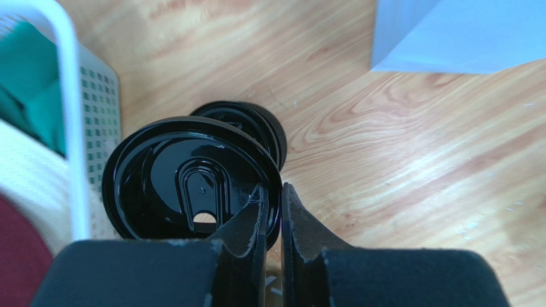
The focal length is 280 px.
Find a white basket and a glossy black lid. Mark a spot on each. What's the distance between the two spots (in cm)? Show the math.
White basket: pixel (90, 93), depth ≈ 24.0 cm
Glossy black lid: pixel (186, 169), depth ≈ 15.2 cm
Offset in the image plane ≈ 13.0 cm
Depth offset = 24.0 − 15.2 = 8.8 cm
Straight-line distance = √(offset in the image plane² + depth offset²) = √(13.0² + 8.8²) = 15.7 cm
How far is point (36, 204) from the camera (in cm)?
20.6
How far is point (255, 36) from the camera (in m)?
0.29
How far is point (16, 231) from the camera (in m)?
0.20
